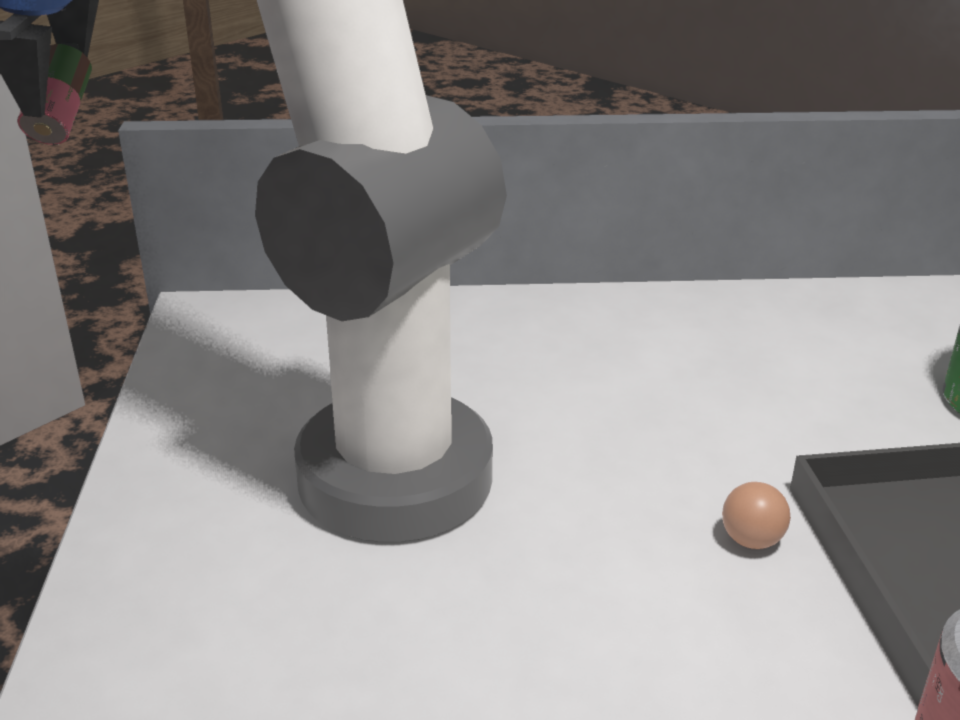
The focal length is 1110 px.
distance from the battery at (59, 96) to the ball at (756, 515)	519 mm.
depth of the ball at (756, 515)	645 mm.
the battery at (59, 96) camera distance	732 mm.
the surface at (334, 398) depth value	670 mm.
the surface at (502, 519) z distance from camera	690 mm.
camera-to-surface at (355, 222) distance	562 mm.
